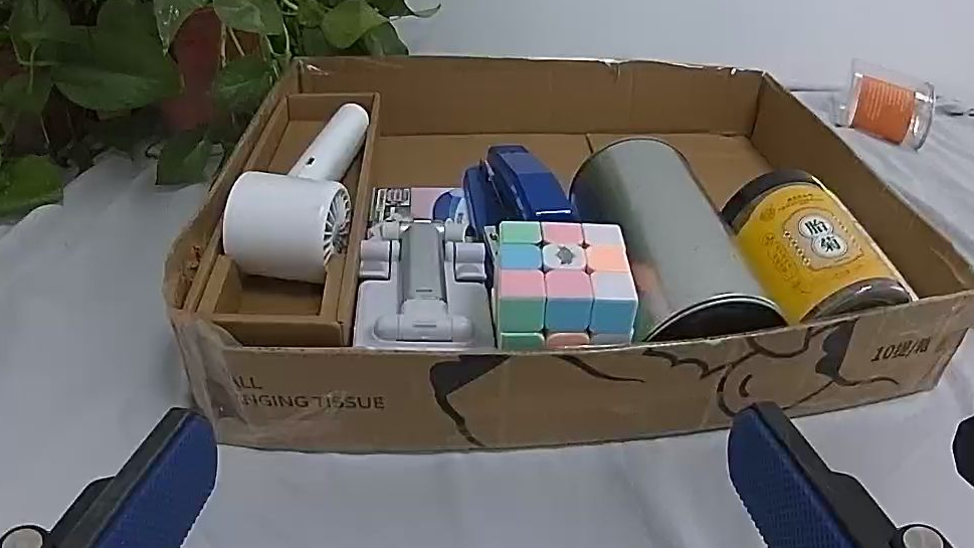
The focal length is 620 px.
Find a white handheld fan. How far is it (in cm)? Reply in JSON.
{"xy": [288, 215], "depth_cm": 29.2}
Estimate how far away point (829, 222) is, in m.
0.28
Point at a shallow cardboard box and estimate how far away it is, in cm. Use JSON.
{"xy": [569, 394], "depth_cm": 24.9}
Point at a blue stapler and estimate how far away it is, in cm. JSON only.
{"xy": [520, 185], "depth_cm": 34.5}
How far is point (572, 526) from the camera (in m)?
0.24
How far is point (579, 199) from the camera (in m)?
0.34
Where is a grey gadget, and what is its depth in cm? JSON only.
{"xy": [419, 286], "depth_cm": 27.4}
